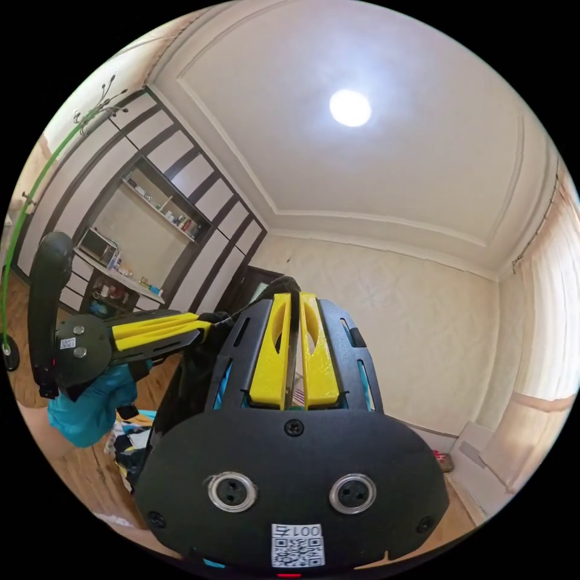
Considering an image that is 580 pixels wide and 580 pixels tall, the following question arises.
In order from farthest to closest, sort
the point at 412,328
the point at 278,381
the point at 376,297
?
the point at 376,297 → the point at 412,328 → the point at 278,381

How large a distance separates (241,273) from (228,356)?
3337mm

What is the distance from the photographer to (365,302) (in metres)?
2.139

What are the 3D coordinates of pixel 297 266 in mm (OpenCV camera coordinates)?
(82, -476, 2821)

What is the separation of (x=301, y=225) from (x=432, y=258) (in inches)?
89.27

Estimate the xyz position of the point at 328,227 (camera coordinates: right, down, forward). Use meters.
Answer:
(0.602, -1.130, 2.707)

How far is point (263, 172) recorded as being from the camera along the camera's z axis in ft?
7.234

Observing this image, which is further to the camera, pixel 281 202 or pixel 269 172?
pixel 281 202

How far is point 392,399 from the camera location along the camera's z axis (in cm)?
154.7

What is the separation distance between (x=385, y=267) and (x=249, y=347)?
100.70 inches

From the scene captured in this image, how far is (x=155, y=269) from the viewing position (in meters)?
2.241

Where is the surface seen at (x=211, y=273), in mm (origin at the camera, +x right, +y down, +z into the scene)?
(-1398, -367, 2744)

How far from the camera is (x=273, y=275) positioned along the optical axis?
9.487 feet

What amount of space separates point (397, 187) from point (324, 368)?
229.9 centimetres

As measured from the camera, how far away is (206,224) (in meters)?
2.498

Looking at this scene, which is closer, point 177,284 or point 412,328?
point 412,328

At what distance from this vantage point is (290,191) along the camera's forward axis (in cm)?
241.0

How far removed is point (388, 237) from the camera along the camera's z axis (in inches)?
88.41

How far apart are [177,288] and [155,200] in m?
1.431

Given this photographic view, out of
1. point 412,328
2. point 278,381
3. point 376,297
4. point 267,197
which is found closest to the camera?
point 278,381

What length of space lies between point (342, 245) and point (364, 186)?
3.408ft

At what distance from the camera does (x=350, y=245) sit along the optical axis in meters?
2.579

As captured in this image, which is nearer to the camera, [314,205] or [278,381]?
[278,381]
